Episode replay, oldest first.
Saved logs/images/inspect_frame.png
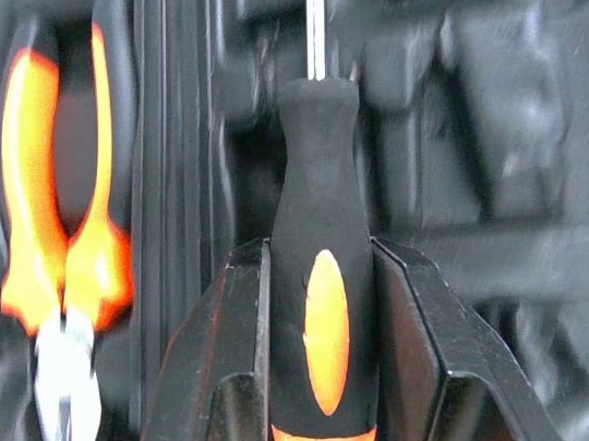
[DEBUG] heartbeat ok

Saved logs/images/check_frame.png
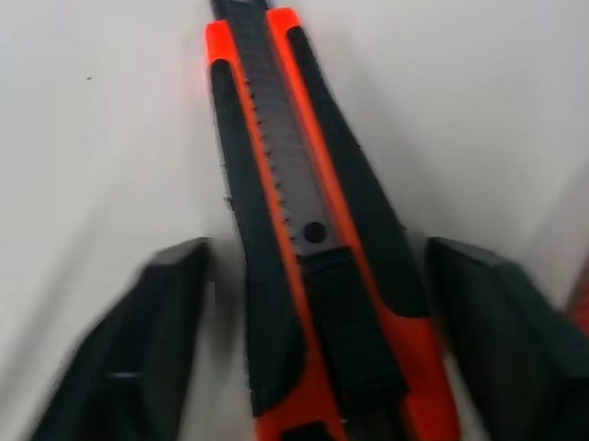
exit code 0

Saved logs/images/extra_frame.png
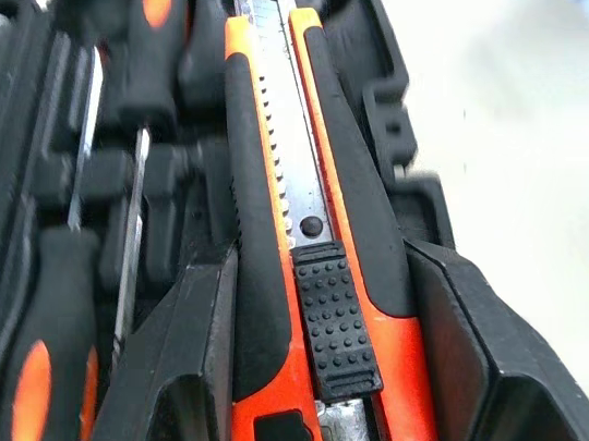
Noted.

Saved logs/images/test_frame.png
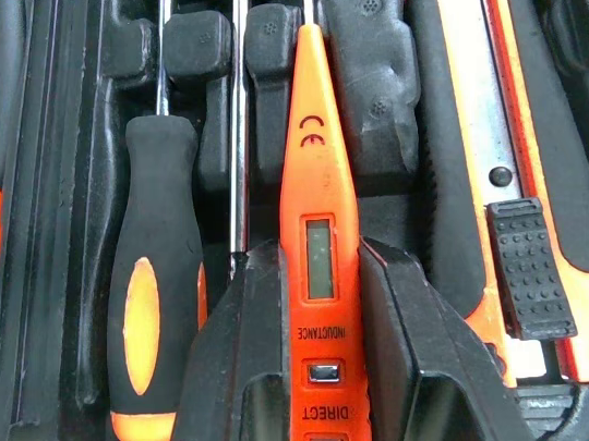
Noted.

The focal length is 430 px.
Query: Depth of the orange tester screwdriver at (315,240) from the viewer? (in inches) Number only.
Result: 3.6
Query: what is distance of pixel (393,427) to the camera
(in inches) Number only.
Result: 2.6
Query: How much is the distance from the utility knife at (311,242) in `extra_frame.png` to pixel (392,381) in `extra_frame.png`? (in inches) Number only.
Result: 1.4
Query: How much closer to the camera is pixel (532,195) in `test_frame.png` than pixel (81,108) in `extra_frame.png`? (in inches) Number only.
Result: 2.4
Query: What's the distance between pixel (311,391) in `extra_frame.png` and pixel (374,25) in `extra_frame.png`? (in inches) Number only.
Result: 5.3
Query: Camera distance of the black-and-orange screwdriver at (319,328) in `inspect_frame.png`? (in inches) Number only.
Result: 3.0
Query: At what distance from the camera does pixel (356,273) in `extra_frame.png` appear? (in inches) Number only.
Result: 3.6
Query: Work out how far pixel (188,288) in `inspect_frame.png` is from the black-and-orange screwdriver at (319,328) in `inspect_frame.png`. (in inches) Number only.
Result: 1.6
